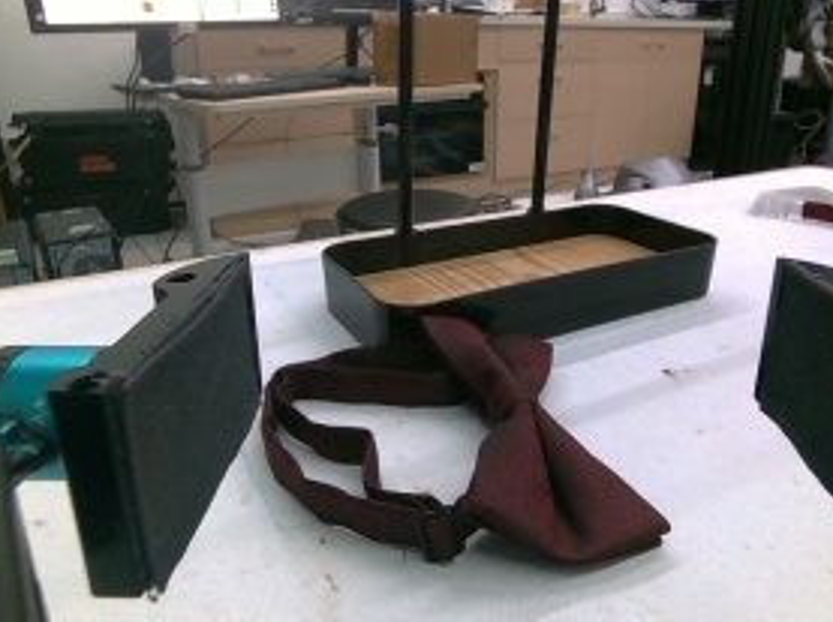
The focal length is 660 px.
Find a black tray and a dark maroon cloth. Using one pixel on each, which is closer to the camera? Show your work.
Black tray: at (554, 304), depth: about 30.2 cm
Dark maroon cloth: at (545, 494), depth: about 18.2 cm
Depths: 18.2 < 30.2
Closer: dark maroon cloth
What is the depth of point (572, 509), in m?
0.18
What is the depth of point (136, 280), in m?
0.38
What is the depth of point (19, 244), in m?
1.39
